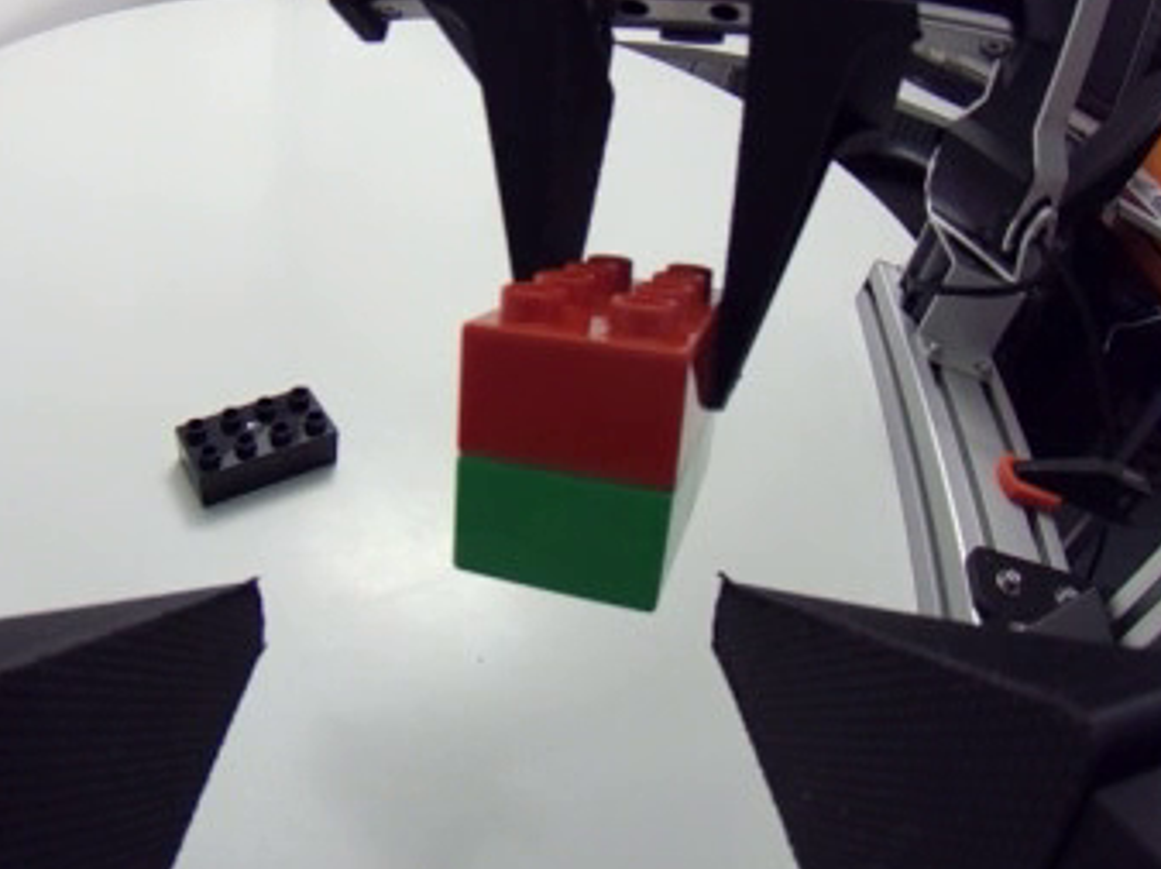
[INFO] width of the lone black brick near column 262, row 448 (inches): 1.4
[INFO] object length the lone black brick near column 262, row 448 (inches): 2.6
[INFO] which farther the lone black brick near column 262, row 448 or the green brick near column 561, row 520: lone black brick
